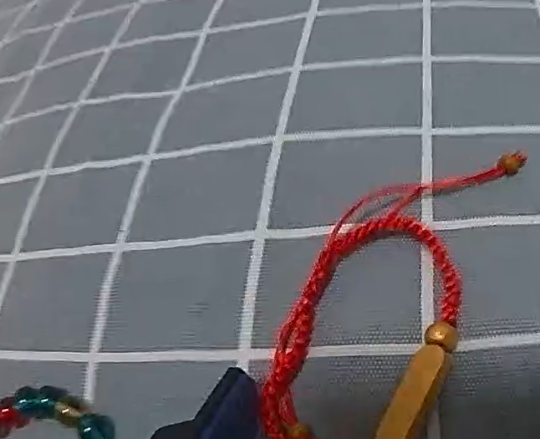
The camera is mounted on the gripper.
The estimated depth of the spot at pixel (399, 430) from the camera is 4.4in.
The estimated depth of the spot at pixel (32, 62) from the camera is 10.0in.
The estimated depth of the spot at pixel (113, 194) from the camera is 7.2in.
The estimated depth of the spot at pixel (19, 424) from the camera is 5.7in.
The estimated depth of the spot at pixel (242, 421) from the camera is 4.0in.
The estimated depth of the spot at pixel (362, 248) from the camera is 5.7in.
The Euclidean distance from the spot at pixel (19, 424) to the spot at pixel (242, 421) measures 3.6in.
